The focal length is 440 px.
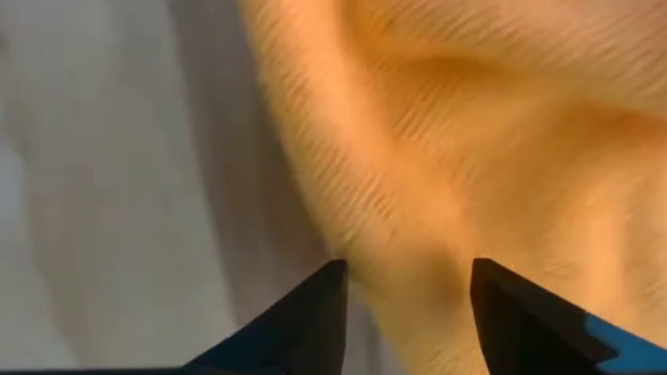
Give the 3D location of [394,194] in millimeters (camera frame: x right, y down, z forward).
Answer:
(15, 2, 105)

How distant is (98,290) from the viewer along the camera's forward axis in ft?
0.432

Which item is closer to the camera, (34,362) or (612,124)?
(612,124)

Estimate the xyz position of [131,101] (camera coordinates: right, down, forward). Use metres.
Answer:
(-0.053, -0.023, 0.121)

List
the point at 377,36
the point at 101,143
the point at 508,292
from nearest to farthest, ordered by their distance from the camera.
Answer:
the point at 508,292, the point at 377,36, the point at 101,143

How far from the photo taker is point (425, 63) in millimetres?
106

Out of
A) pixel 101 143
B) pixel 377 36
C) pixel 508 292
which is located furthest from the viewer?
pixel 101 143

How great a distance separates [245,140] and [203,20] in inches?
1.26

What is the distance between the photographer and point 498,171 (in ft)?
0.364

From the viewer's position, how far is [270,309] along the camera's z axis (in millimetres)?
77

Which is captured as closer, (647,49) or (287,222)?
(647,49)

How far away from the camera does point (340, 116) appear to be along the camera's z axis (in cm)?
10.3

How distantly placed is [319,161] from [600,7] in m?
0.073

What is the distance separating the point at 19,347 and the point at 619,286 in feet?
0.576

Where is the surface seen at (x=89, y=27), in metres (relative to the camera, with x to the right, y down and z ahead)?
(-0.062, -0.041, 0.118)

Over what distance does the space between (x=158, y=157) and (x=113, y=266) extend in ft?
0.115

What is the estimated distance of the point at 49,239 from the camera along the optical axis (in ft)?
0.425

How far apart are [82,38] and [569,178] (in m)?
0.132

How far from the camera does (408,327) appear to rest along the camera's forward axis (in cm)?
10.9

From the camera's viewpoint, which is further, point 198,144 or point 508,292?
point 198,144

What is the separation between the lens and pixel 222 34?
11.7 centimetres

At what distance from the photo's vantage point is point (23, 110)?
0.404 ft
